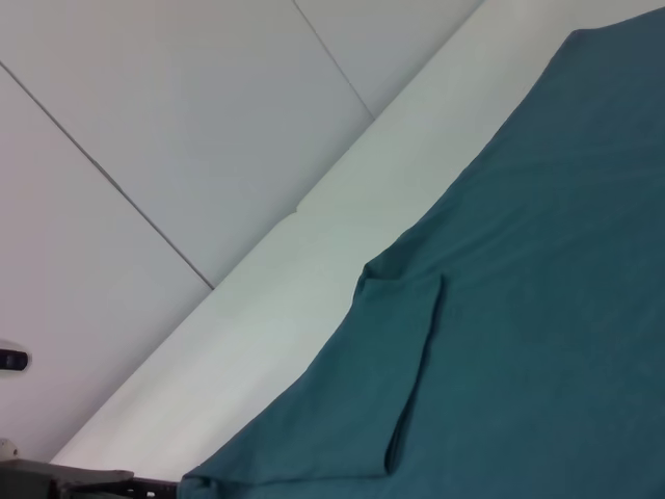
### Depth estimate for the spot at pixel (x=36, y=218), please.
Around 77.6 centimeters.

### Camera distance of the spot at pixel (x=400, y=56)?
Around 105.0 centimeters.

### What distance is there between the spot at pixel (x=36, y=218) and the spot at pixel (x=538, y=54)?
Around 64.6 centimeters.

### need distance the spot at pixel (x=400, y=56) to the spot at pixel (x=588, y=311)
Around 75.3 centimeters.

